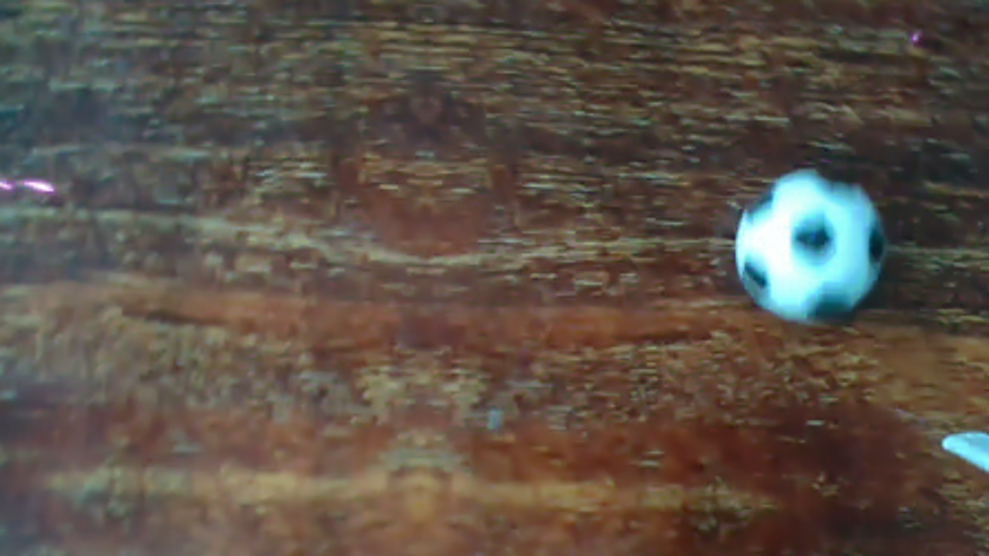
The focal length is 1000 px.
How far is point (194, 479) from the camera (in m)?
0.26
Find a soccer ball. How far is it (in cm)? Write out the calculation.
Pixel: (810, 230)
Edges: (739, 225), (878, 271)
Apparent span = sqrt((878 - 739)^2 + (271 - 225)^2) = 146 px
Physical span ≈ 3.6 cm
Distance = focal length * physical span / apparent span = 1000 * 3.6 / 146 = 24.7 cm
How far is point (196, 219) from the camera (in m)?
0.26
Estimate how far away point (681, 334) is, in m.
0.26
